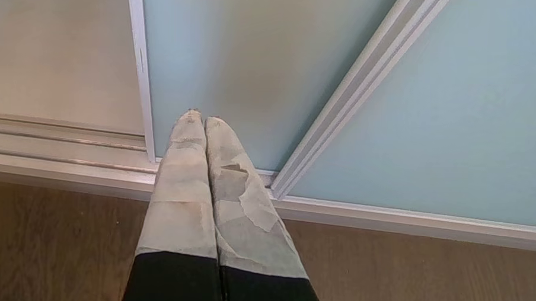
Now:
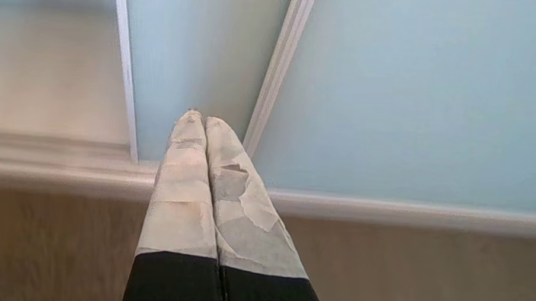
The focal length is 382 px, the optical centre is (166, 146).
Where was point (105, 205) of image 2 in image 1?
[114, 206]
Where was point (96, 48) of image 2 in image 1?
[105, 2]
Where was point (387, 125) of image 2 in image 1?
[523, 141]
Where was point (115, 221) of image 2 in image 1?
[126, 226]
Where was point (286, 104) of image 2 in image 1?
[376, 110]
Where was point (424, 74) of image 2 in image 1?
out of view
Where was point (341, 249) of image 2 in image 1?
[406, 269]
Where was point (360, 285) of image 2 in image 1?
out of view
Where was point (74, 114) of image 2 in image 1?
[76, 90]
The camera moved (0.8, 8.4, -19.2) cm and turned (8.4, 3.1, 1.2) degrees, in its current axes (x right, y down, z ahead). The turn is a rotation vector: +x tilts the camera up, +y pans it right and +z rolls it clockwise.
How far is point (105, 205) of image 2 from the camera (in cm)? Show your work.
In image 1: (114, 206)
Lens distortion: small
With the camera's turn undone = (114, 206) rotated by (-8.4, -3.1, -1.2) degrees = (92, 267)
Disparity in y = 267 - 205 = 62 px
Pixels from centre = 267 - 146 = 121 px
Depth = (focal length * move down - pixels from centre * move ahead) / disparity = (382 * 8.4 - 121 * (-19.2)) / 62 = (3208.8 - (-2323.2)) / 62 = 5532 / 62 = 89.2 cm
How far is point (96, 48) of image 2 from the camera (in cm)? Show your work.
In image 1: (105, 2)
Lens distortion: small
With the camera's turn undone = (105, 2) rotated by (-8.4, -3.1, -1.2) degrees = (84, 63)
Disparity in y = 63 - 48 = 15 px
Pixels from centre = 63 - 146 = -83 px
Depth = (focal length * move down - pixels from centre * move ahead) / disparity = (382 * 8.4 - (-83) * (-19.2)) / 15 = (3208.8 - 1593.6) / 15 = 1615.2 / 15 = 107.7 cm
